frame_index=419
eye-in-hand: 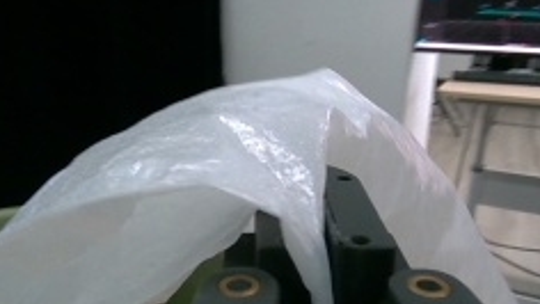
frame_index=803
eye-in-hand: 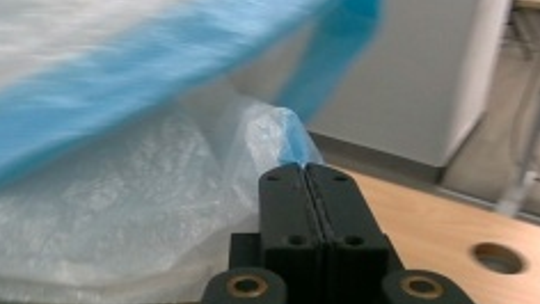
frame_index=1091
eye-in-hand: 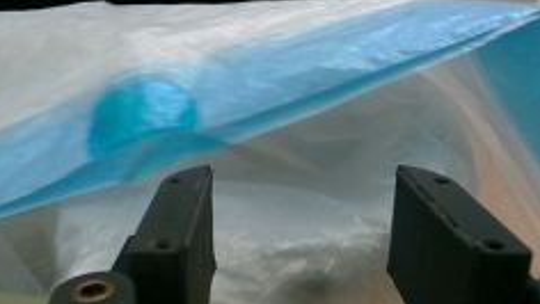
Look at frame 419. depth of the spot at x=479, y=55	1.77 m
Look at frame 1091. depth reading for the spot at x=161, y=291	0.07 m
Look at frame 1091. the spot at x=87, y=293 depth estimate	0.07 m
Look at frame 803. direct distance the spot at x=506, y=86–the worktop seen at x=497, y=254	2.93 m
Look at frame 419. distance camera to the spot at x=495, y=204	1.84 m
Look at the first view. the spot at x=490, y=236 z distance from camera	2.19 m
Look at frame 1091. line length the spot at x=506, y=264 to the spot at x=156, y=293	0.05 m
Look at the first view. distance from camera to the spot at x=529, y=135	3.93 m
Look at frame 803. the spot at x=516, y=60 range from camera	3.63 m
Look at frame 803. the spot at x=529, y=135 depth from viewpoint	1.78 m
